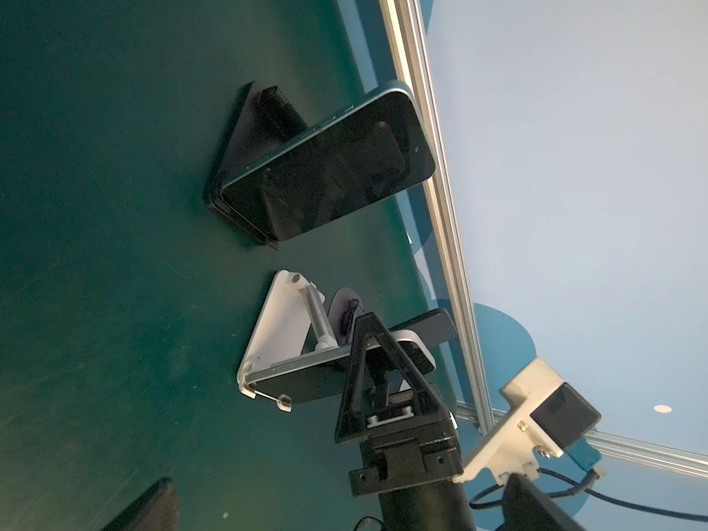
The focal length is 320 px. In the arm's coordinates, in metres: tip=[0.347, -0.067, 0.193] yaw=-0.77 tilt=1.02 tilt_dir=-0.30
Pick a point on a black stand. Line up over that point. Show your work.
Black stand: at (268, 123)
Where the gripper would land: (89, 381)
Gap right in the image ≈ 0.133 m
Gap up in the image ≈ 0.183 m
Image right, in the arm's axes = (cos(yaw), sin(yaw)) = (cos(-0.77), sin(-0.77)) = (0.718, -0.696)
Image up, in the arm's axes = (-sin(yaw), cos(yaw)) = (0.696, 0.718)
Move = gap right × image right + gap up × image up = 0.133 × (0.718, -0.696) + 0.183 × (0.696, 0.718) = (0.223, 0.039) m
Goal = tip + move = (0.347, -0.067) + (0.223, 0.039) = (0.570, -0.028) m
Distance to move = √(0.223² + 0.039²) = 0.226 m
Lined up already (within 0.02 m)? 0.226 ≥ 0.02, so no
